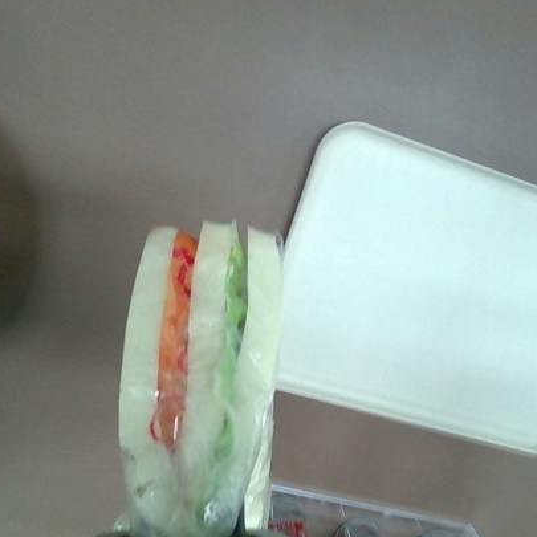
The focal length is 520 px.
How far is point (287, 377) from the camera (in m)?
0.531
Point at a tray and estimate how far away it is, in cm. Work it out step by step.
Location: (475, 293)
Opposite edges: (417, 425), (505, 175)
Span in pixels = sqrt((505 - 417)**2 + (425 - 175)**2) = 265 px
Physical span ~ 27.1 cm
Distance = focal length * physical span / span in pixels = 520 * 27.1 / 265 = 53.2 cm
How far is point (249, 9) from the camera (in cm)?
41.9
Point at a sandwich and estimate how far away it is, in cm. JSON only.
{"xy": [198, 387], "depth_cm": 12.5}
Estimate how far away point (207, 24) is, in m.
0.421
